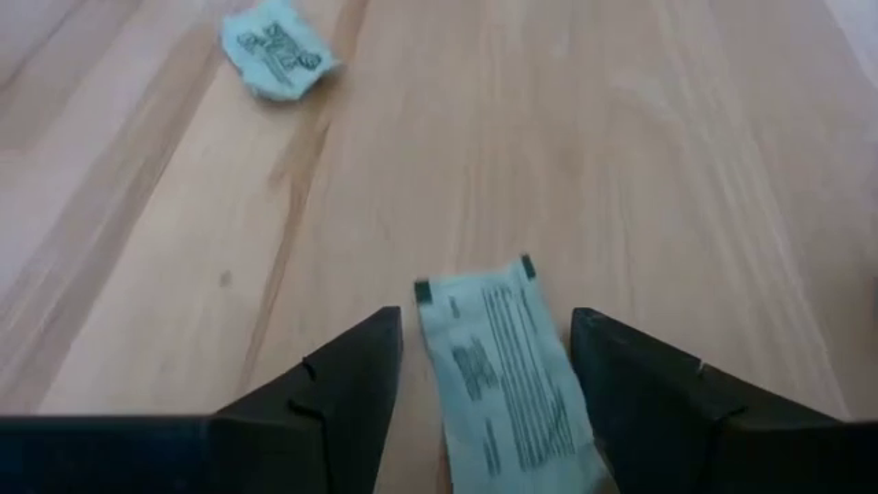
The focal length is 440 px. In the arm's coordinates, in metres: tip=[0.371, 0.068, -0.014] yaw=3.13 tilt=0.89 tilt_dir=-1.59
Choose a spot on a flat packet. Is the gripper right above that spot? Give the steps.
Flat packet: at (506, 371)
Going straight down, the gripper lands at: (484, 325)
Offset right in the image ≈ 0.004 m
Offset up in the image ≈ -0.012 m
Image right, in the arm's axes = (cos(yaw), sin(yaw)) = (cos(3.13), sin(3.13)) = (-1.000, 0.012)
Image up, in the arm's axes = (-sin(yaw), cos(yaw)) = (-0.012, -1.000)
Move = offset right × image right + offset up × image up = 0.004 × (-1.000, 0.012) + (-0.012) × (-0.012, -1.000) = (-0.004, 0.012) m
New position = tip + move = (0.371, 0.068) + (-0.004, 0.012) = (0.367, 0.080) m
Length of the move = √((-0.004)² + 0.012²) = 0.013 m
Lined up (within 0.02 m)? 0.013 < 0.02, so yes
